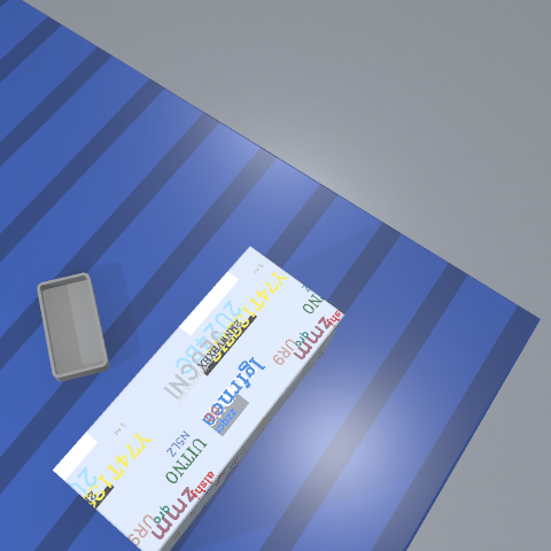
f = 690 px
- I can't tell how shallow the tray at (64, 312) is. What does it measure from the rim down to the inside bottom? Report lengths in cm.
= 0.8
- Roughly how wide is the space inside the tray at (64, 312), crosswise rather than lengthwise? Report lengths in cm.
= 3.0
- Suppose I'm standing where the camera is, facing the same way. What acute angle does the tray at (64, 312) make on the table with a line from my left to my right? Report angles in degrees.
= 73
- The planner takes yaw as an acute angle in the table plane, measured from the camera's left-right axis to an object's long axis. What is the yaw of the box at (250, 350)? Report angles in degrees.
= 53
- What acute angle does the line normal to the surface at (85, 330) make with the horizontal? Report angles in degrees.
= 90
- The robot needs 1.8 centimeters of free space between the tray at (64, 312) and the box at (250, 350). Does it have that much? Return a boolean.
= True
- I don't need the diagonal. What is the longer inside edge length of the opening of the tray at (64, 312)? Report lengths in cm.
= 6.1
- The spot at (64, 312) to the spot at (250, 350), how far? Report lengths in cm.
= 14.1
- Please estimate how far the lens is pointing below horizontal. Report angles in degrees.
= 66
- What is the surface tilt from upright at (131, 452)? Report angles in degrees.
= 90
